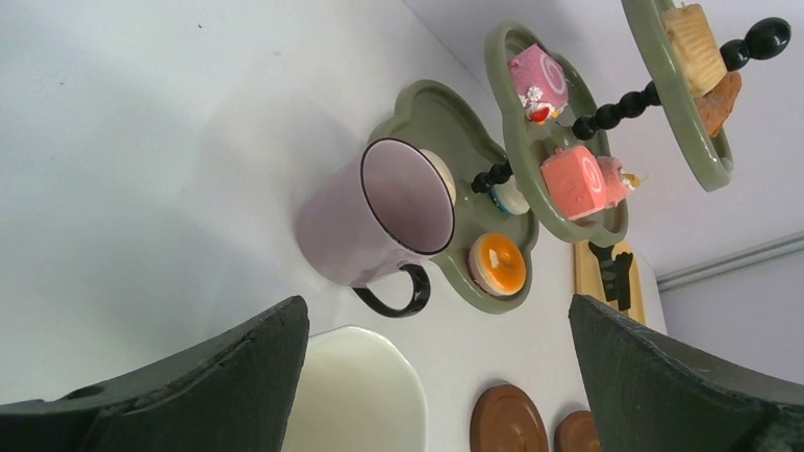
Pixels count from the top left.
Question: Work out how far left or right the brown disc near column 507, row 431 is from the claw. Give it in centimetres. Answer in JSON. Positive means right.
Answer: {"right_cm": 6}

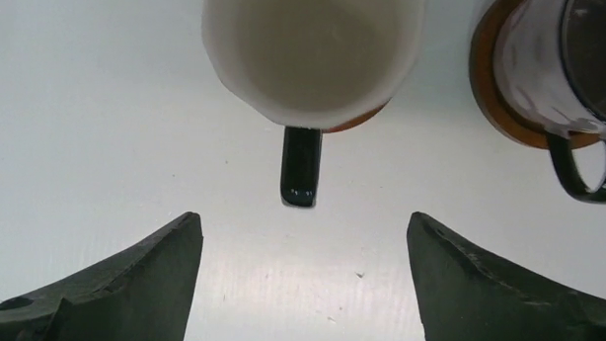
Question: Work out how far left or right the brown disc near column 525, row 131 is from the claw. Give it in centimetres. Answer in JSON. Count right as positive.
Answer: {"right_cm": 14}

